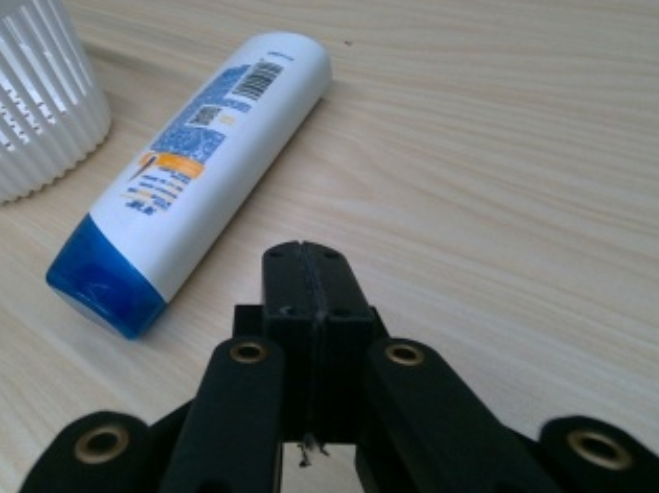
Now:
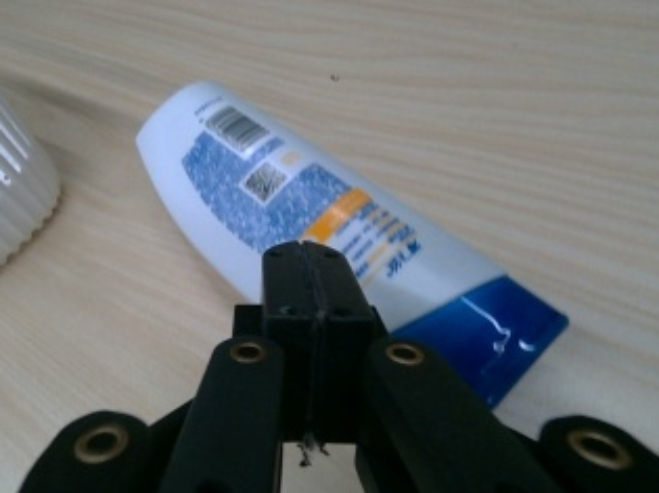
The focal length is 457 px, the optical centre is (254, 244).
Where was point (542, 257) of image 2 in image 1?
[512, 172]
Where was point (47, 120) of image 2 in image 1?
[96, 72]
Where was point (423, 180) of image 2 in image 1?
[419, 118]
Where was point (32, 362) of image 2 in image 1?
hidden
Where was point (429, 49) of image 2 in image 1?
[428, 23]
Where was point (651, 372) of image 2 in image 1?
[589, 248]
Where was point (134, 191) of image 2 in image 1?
hidden
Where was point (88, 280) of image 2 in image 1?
hidden
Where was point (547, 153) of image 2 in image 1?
[520, 99]
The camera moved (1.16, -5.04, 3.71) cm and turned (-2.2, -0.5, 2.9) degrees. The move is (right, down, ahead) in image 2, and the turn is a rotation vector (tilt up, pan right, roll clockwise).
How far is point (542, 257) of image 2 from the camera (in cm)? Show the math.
Match in image 1: (512, 172)
Lens distortion: small
With the camera's turn undone = (512, 172) rotated by (2.2, 0.5, -2.9) degrees = (515, 140)
Disparity in y = 140 - 257 = -117 px
Pixels from centre = 140 - 244 = -104 px
Depth = (focal length * move down - pixels from centre * move ahead) / disparity = (457 * (-5.04) - (-104) * 3.71) / (-117) = (-2303.28 - (-385.84)) / (-117) = -1917.44 / (-117) = 16.4 cm
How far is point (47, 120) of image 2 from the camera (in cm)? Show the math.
Match in image 1: (96, 72)
Lens distortion: small
With the camera's turn undone = (96, 72) rotated by (2.2, 0.5, -2.9) degrees = (89, 61)
Disparity in y = 61 - 120 = -59 px
Pixels from centre = 61 - 244 = -183 px
Depth = (focal length * move down - pixels from centre * move ahead) / disparity = (457 * (-5.04) - (-183) * 3.71) / (-59) = (-2303.28 - (-678.93)) / (-59) = -1624.35 / (-59) = 27.5 cm
